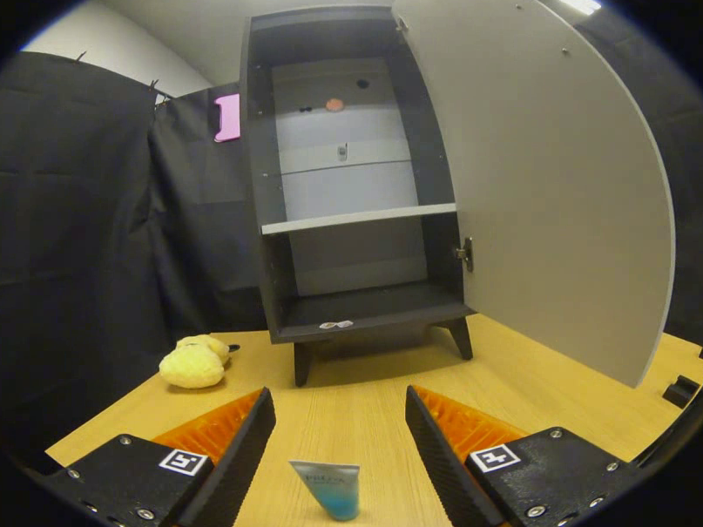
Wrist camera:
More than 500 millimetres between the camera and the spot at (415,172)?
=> yes
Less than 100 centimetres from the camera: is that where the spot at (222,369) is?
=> yes
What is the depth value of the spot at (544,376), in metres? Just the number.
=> 0.351
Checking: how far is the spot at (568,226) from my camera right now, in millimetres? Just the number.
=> 209
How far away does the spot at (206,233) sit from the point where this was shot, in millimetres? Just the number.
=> 926
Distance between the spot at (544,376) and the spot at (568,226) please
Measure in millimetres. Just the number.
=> 308
